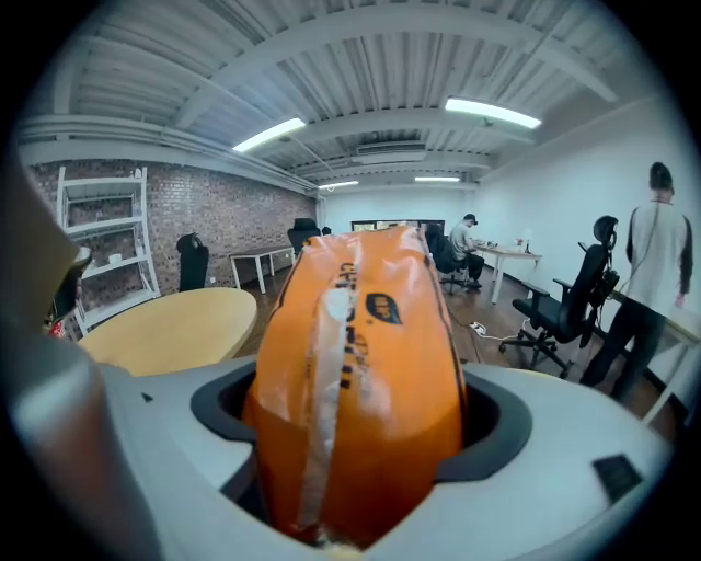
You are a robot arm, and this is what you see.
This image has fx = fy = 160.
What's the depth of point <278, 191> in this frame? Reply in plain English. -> From the viewpoint of this photo, point <278, 191> is 381.7 cm away.
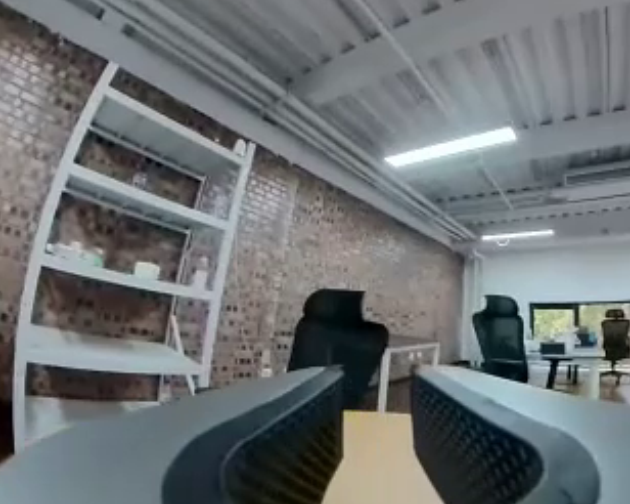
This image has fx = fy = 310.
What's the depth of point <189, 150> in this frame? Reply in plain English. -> From the viewpoint of this photo, point <189, 150> is 180.6 cm away.
